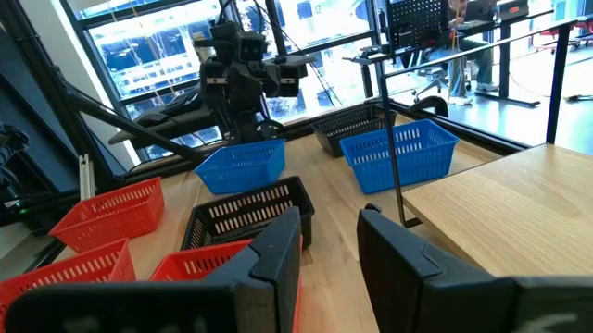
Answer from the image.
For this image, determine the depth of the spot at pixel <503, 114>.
About 2868 mm
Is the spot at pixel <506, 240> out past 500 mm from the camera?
Nope
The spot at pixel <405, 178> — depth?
About 435 mm
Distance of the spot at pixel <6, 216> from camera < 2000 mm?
Yep
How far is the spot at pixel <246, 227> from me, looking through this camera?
About 436 mm
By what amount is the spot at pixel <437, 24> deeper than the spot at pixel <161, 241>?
About 2110 mm
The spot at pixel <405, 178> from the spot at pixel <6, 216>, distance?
About 884 mm
